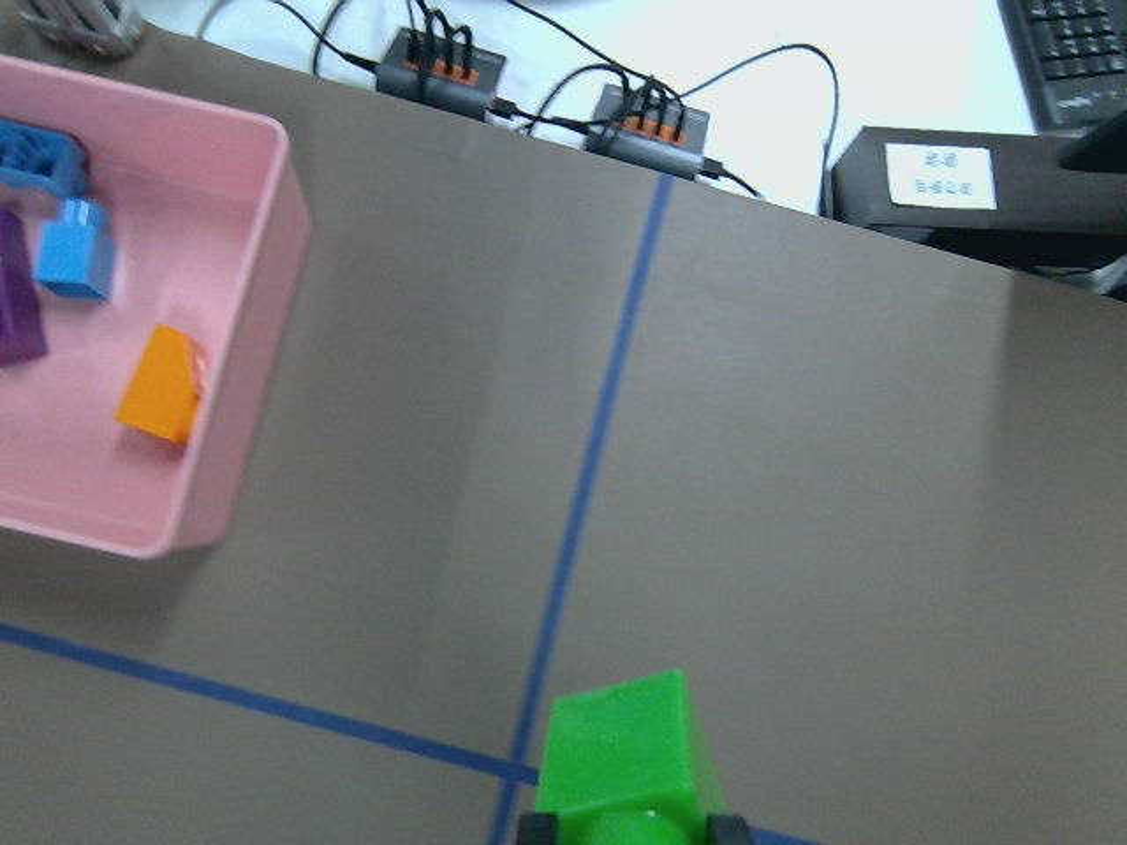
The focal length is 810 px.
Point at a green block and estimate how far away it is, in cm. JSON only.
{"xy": [627, 775], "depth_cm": 17.9}
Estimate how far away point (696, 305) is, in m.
0.566
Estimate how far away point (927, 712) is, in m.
0.545
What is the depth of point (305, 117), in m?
0.550
